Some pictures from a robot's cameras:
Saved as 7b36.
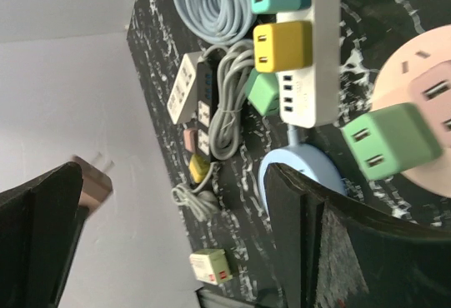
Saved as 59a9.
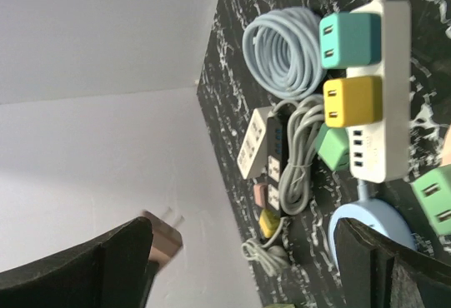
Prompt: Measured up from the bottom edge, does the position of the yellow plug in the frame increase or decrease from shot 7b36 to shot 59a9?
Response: decrease

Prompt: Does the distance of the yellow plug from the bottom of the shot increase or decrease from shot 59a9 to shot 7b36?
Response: increase

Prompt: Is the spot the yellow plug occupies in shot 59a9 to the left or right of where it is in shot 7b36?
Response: right

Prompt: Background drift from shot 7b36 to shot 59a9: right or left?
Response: right

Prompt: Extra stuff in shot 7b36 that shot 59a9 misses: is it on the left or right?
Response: right

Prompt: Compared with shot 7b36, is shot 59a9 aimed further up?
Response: yes

